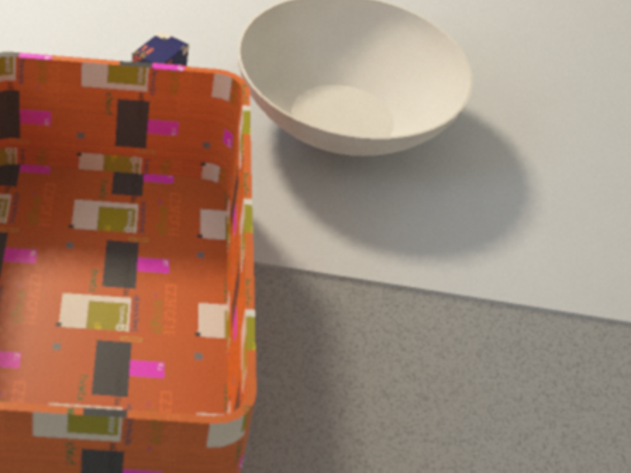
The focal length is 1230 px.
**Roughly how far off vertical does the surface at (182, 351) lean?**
approx. 90°

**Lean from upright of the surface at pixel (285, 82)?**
approx. 53°

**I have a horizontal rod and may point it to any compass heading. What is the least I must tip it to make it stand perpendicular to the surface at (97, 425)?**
approx. 0°

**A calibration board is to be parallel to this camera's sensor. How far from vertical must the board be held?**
approx. 44°

